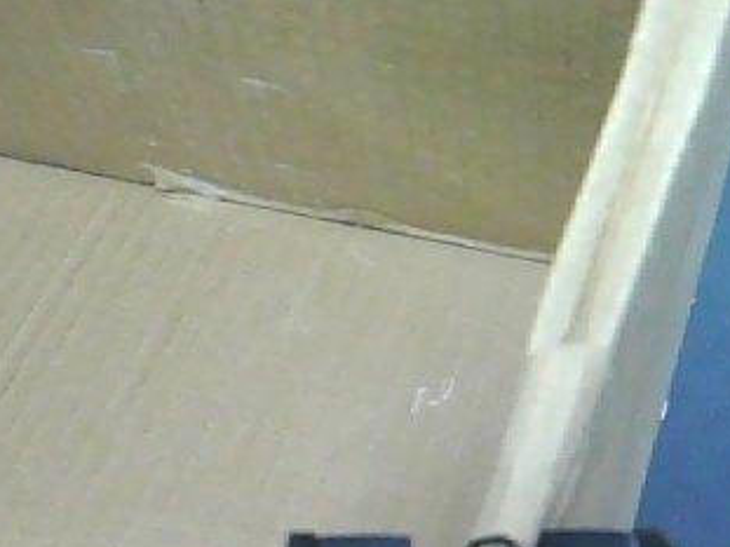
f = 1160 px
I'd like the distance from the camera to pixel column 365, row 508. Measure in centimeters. Roughly 31.2 centimeters.
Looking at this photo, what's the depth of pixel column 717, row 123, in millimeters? Depth: 137 millimeters.
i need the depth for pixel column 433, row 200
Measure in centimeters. Approximately 35.1 centimeters.
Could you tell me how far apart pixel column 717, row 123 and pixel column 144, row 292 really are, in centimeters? About 25.8 centimeters.
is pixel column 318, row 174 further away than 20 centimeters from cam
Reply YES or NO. YES
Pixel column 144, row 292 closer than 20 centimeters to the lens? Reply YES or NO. NO
